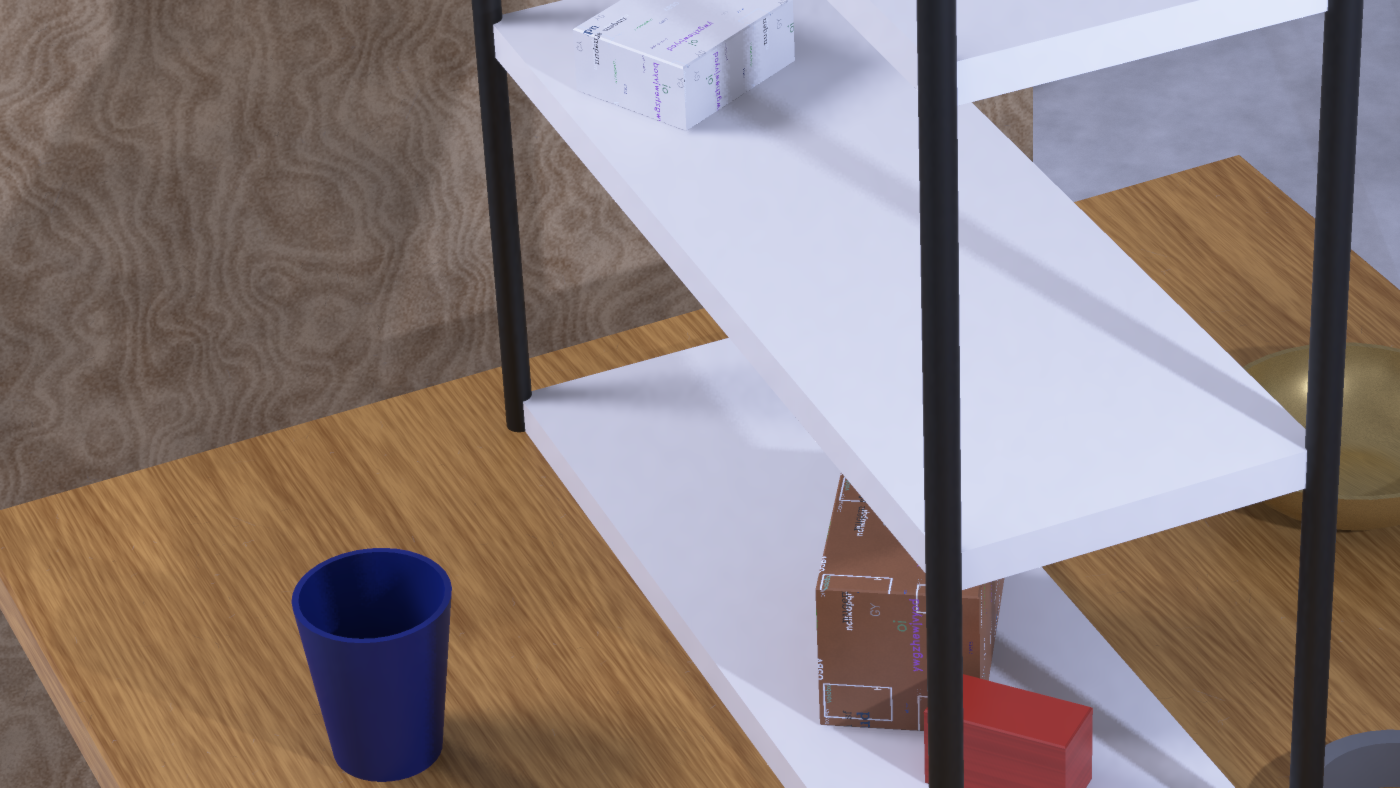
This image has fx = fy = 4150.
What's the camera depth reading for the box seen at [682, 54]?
1.81 m
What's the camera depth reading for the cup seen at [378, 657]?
1.76 m
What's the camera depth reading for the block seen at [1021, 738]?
1.72 m
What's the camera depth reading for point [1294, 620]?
1.88 m
